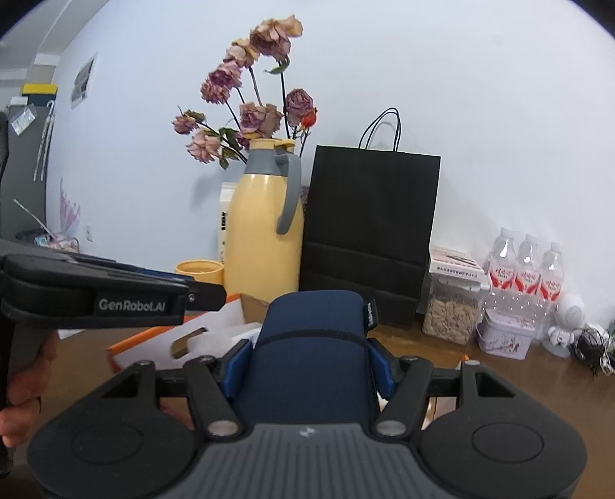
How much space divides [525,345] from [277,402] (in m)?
0.526

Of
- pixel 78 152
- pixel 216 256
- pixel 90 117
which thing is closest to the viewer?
pixel 216 256

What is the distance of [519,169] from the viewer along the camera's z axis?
450 mm

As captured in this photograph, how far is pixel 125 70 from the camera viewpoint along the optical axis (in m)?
0.889

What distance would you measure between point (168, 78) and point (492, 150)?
1082mm

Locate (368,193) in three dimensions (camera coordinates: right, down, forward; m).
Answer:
(0.112, -0.157, 0.511)

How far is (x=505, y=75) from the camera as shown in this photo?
1.304 ft

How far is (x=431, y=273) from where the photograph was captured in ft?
1.530

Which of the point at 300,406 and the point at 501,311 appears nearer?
the point at 300,406

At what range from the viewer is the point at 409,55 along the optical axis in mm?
480

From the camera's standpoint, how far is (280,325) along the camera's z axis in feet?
0.453

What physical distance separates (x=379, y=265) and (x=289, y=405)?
457mm

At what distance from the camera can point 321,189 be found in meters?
0.551

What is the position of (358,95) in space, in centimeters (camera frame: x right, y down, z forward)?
(11.6, -42.2, 56.0)

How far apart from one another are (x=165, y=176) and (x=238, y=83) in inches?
22.47

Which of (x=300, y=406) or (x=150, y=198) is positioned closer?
(x=300, y=406)

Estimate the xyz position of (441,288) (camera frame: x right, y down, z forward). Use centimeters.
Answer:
(23.6, 2.0, 47.1)

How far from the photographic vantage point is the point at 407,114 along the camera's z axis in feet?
1.733

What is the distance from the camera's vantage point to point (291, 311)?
149 mm

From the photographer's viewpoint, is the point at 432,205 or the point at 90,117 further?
the point at 90,117

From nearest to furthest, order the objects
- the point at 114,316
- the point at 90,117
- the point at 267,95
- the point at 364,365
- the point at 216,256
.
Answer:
the point at 114,316, the point at 364,365, the point at 267,95, the point at 216,256, the point at 90,117

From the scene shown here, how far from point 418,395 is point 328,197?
1.692 feet

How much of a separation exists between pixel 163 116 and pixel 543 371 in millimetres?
1313
